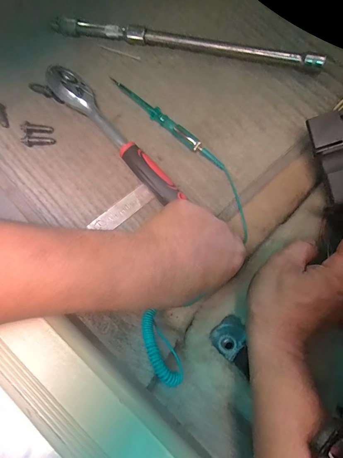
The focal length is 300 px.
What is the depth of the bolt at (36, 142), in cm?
37.5
